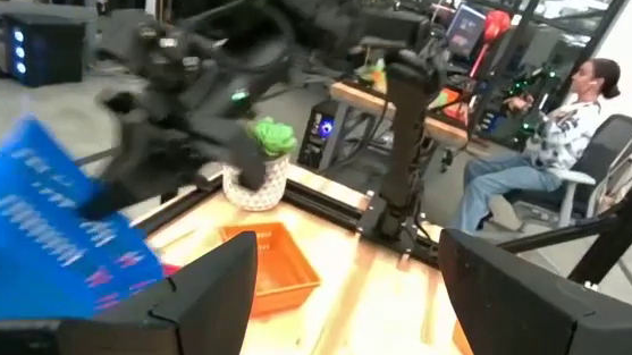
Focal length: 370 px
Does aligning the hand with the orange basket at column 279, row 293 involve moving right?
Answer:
nope
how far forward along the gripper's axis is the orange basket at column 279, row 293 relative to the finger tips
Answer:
334 millimetres
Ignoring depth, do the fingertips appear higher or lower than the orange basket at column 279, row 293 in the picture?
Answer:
higher
